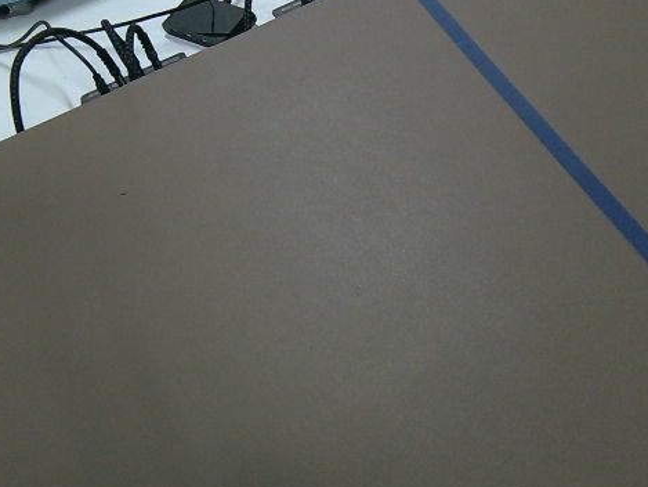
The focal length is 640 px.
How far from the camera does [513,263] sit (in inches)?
11.87

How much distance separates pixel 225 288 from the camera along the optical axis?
316 millimetres

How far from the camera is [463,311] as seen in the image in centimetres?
29.3

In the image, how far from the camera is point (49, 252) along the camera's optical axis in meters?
0.34

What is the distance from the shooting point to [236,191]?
0.34 meters

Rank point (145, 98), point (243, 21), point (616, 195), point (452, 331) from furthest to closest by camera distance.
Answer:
point (243, 21), point (145, 98), point (616, 195), point (452, 331)

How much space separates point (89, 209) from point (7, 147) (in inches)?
3.09

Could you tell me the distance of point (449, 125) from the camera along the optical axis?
1.136ft

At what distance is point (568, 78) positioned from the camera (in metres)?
0.35

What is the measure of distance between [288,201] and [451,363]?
0.389ft

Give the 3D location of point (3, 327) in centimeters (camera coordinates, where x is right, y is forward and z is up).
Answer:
(-16.1, 32.1, -4.2)

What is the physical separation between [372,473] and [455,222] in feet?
0.41

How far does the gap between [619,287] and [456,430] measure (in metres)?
0.10

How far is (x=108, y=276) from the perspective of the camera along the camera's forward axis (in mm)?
328

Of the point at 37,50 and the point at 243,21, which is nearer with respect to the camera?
the point at 243,21

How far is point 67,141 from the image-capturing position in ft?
1.24

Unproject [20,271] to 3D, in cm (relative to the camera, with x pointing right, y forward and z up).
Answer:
(-16.1, 33.7, -1.5)

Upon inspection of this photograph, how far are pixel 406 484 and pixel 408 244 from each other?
0.364 feet

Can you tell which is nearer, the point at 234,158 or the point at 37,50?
the point at 234,158

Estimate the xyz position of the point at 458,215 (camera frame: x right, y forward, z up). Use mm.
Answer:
(67, 318, 14)

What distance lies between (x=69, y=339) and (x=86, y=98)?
27.1cm

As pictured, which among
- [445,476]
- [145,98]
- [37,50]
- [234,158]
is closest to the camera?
[445,476]
